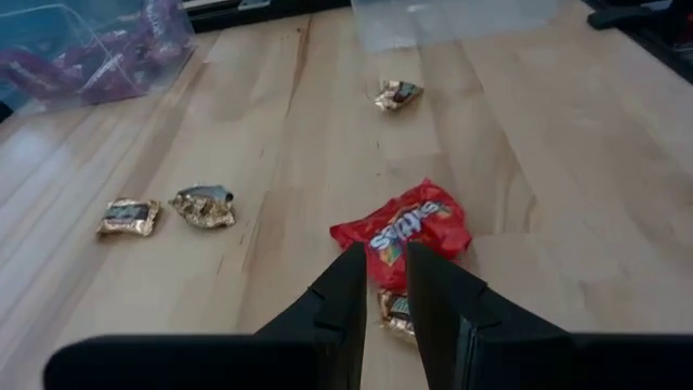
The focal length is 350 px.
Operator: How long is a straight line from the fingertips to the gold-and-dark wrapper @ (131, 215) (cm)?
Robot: 22.9cm away.
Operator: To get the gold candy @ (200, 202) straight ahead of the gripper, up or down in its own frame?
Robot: In gripper coordinates, the vertical direction toward the gold candy @ (200, 202) is down.
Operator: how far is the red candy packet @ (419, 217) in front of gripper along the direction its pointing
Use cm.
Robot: About 8.6cm along the axis.
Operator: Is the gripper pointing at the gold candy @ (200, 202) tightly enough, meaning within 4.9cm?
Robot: No
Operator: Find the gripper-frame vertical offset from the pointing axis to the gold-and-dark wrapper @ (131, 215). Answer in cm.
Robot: You'd move 4.5cm down.
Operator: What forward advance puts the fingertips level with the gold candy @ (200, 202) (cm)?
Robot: 13.6cm in the pointing direction.
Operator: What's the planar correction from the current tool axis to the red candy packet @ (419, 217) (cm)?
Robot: It's 3.0cm right and 2.3cm down in the gripper's frame.
